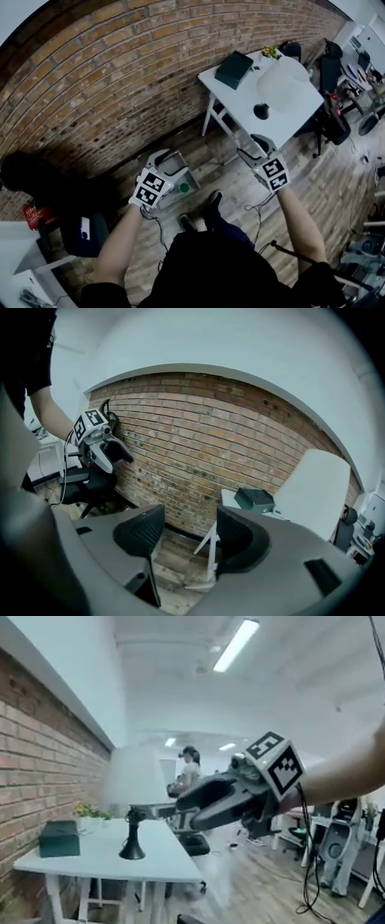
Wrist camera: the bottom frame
I want to know how far the box at <59, 841> is from the camera. Report lengths in centimeters. Answer: Approximately 44.2 cm
closer one? the surface at <224, 724> / the table at <107, 866> Answer: The table at <107, 866>
The surface at <2, 790> or the surface at <247, 783>, which one's closer? Answer: The surface at <247, 783>
Estimate the camera's range to the surface at <121, 824>. Report lengths in centimeters. Answer: Approximately 97.9 cm
